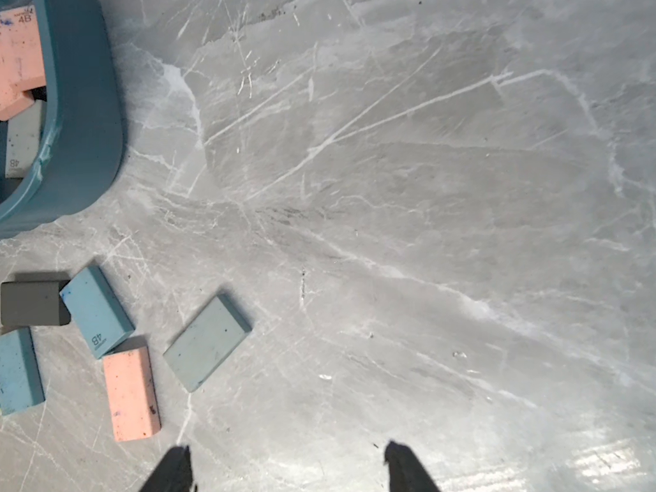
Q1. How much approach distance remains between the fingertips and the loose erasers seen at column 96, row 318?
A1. 13.3 centimeters

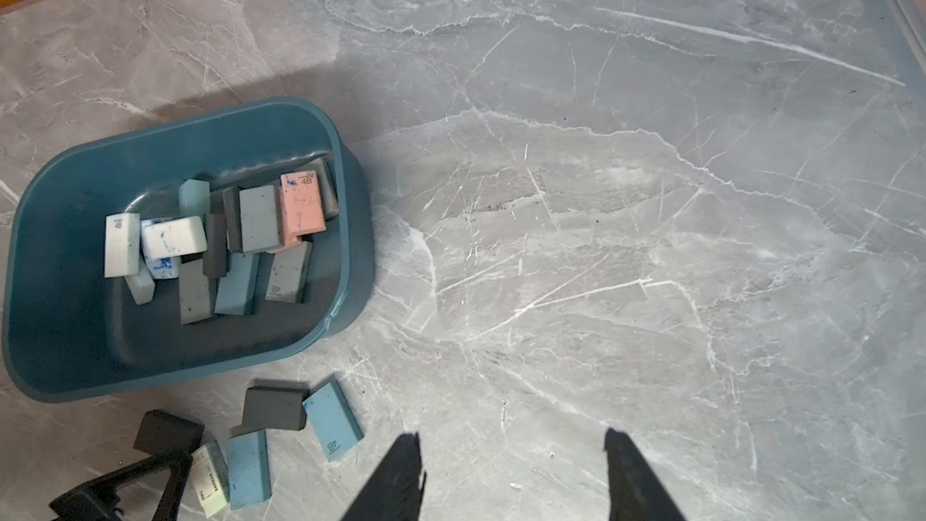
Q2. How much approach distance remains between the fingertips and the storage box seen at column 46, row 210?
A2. 21.6 centimeters

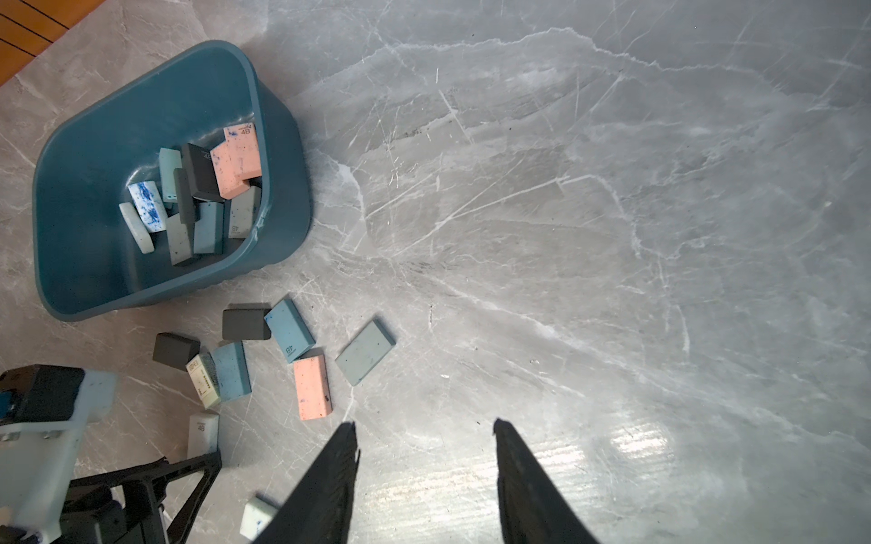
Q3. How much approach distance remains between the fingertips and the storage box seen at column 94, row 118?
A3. 22.2 centimeters

